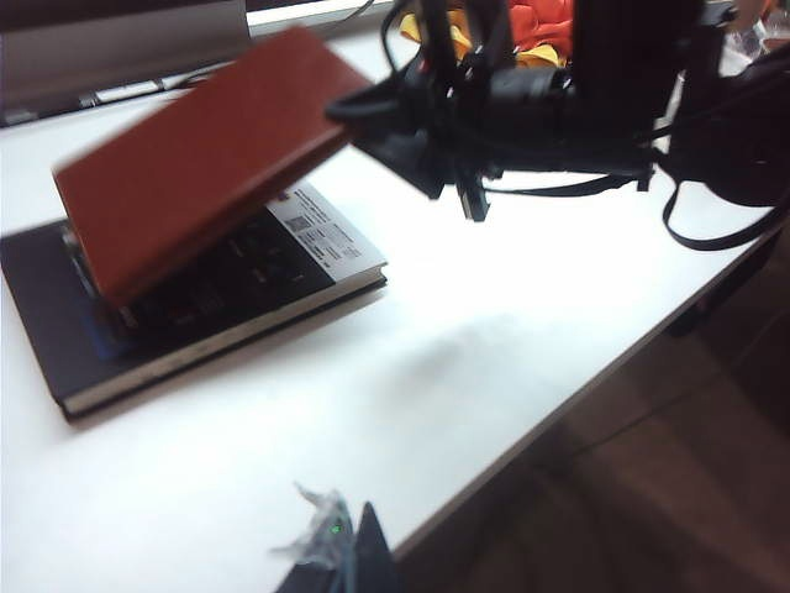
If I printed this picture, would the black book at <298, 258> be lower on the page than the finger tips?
Nope.
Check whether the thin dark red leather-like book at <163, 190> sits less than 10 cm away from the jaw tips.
Nope.
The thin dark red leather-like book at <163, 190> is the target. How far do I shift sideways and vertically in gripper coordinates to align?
15.5 cm to the left; 4.0 cm down.
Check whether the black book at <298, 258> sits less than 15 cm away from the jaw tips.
Nope.
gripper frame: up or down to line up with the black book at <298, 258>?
Down.
